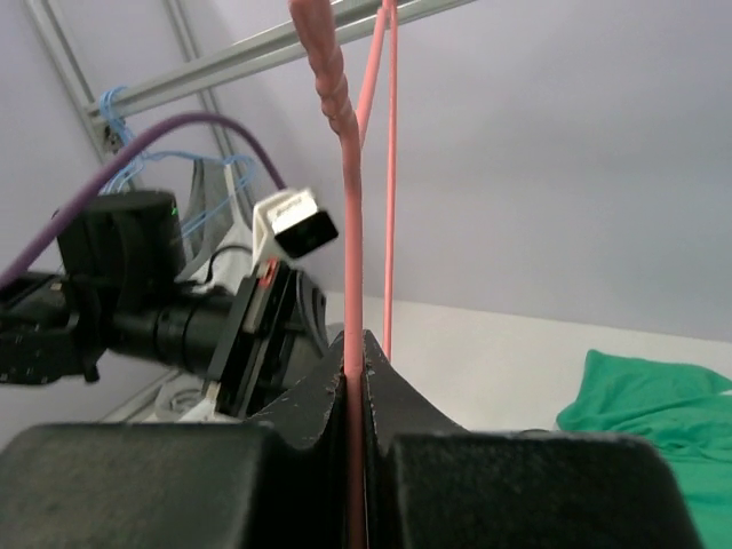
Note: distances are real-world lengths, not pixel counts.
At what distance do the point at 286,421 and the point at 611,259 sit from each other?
68.7cm

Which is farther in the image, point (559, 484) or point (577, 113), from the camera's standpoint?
point (577, 113)

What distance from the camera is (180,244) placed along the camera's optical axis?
0.999ft

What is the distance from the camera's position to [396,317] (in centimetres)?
89.0

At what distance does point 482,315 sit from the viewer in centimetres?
82.5

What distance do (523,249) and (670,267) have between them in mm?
204

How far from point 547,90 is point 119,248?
1.816 feet

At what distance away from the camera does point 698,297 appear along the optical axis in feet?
2.006

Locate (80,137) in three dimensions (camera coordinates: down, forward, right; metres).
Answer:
(-0.240, 0.756, -0.487)

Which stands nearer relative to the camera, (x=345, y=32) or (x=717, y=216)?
(x=345, y=32)

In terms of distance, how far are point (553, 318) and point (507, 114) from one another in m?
0.344

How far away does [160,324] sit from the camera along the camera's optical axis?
0.292 metres

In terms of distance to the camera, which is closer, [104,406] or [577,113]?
[577,113]

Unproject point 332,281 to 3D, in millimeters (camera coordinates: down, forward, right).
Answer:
(8, 1044, -78)

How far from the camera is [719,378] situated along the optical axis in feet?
1.820

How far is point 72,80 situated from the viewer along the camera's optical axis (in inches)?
26.64

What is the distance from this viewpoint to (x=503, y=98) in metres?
0.628

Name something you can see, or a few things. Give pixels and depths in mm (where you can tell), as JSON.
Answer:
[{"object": "rail", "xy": [230, 58], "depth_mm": 456}, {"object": "green garment", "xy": [669, 405], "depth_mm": 492}, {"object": "hanger", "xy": [345, 172]}]
